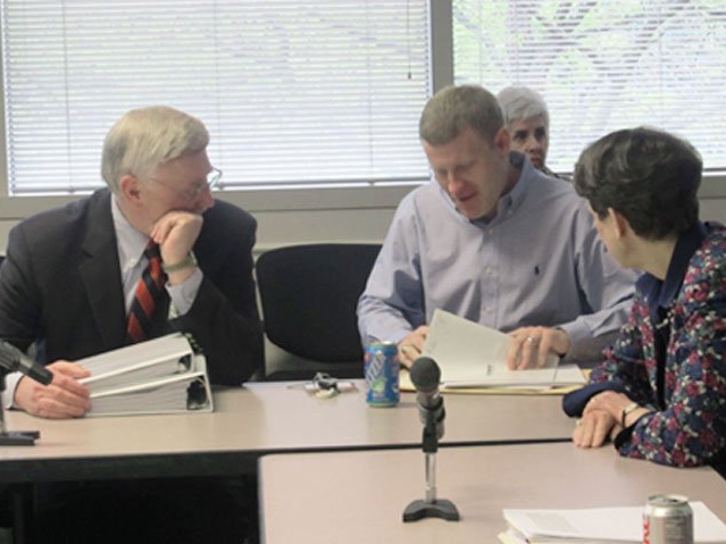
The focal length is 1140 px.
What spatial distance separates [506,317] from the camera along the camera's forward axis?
10.2 ft

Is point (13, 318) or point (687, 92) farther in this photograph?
point (687, 92)

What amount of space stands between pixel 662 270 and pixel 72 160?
312cm

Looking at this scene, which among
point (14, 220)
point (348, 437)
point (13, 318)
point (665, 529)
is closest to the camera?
point (665, 529)

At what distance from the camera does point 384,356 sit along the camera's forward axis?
2519mm

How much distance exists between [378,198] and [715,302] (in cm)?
279

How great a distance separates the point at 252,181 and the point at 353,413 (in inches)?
96.6

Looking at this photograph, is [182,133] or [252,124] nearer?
[182,133]

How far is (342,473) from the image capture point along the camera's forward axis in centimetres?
197

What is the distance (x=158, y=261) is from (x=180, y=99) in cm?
201

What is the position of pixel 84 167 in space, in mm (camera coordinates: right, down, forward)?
(-1154, -433, 4724)

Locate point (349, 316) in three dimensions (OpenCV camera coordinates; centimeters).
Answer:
(-5, 16, 419)

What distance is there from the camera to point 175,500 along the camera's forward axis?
2573 millimetres

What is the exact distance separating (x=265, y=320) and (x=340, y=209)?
0.73 metres

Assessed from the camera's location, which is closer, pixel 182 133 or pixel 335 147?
pixel 182 133

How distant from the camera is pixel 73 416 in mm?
2446

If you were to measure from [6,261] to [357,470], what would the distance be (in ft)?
4.22

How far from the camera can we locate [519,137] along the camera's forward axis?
14.5ft

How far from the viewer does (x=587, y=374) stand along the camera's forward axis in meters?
2.70

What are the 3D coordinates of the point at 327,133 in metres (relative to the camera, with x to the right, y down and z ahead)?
(-0.15, -0.58, 4.77)

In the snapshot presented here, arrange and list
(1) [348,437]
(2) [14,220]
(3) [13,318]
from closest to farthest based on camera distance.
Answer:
(1) [348,437]
(3) [13,318]
(2) [14,220]

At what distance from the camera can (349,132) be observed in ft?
15.7

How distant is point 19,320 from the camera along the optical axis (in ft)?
9.16
